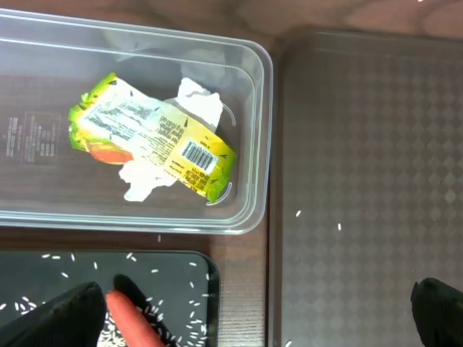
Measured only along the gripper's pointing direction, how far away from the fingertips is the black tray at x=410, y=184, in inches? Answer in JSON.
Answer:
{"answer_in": 9.1}
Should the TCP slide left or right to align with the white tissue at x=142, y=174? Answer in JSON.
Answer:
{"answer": "left"}
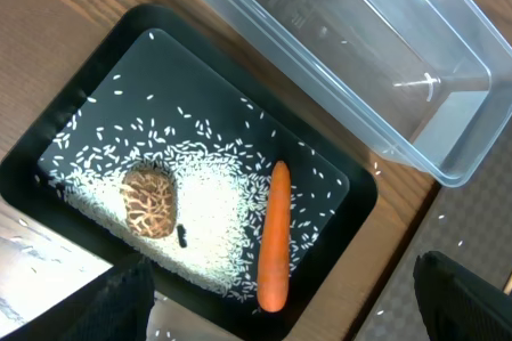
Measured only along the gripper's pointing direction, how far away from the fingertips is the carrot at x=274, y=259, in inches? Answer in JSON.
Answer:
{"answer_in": 7.4}
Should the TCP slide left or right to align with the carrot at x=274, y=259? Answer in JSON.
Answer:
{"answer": "left"}
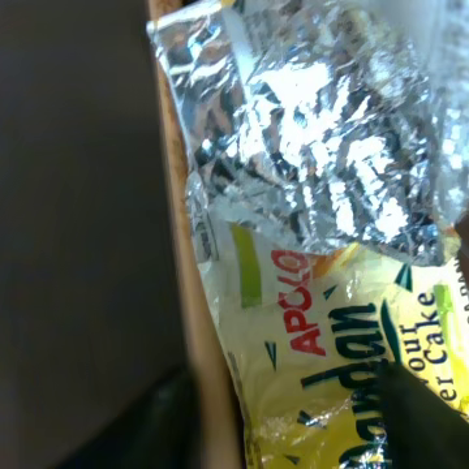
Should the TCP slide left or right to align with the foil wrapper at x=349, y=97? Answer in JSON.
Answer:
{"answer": "right"}
